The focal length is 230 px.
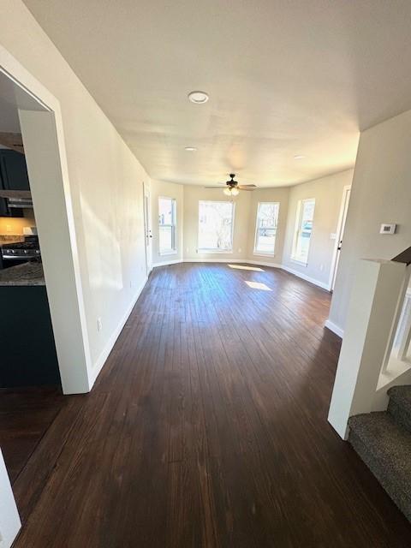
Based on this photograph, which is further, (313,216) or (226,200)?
(226,200)

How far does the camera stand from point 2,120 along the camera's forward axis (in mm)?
2014

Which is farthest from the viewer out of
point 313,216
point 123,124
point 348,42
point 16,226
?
point 313,216

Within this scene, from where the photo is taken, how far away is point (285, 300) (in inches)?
170

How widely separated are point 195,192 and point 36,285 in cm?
611

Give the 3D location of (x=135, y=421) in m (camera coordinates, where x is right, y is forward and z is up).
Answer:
(-0.51, 1.63, -1.07)

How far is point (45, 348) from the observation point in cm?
184

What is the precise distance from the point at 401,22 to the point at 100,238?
8.11 ft

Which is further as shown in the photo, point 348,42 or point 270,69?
point 270,69

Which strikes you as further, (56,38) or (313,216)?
(313,216)

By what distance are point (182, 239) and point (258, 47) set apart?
613 cm

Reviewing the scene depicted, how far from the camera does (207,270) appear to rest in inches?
255

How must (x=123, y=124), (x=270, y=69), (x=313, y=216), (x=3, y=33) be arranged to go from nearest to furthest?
(x=3, y=33)
(x=270, y=69)
(x=123, y=124)
(x=313, y=216)

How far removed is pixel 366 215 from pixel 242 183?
403 cm

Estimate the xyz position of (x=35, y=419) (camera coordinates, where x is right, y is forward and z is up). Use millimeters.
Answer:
(-1217, 1612, -1046)

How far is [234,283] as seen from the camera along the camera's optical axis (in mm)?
5254

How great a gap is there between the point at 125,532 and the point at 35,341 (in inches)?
56.0

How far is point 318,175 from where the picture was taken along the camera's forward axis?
193 inches

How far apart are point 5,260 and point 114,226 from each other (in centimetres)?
217

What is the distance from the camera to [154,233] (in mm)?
6293

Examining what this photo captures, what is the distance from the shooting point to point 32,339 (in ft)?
5.94

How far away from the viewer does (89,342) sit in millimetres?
1923

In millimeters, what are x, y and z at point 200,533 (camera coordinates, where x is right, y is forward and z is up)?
(-22, 1058, -1217)
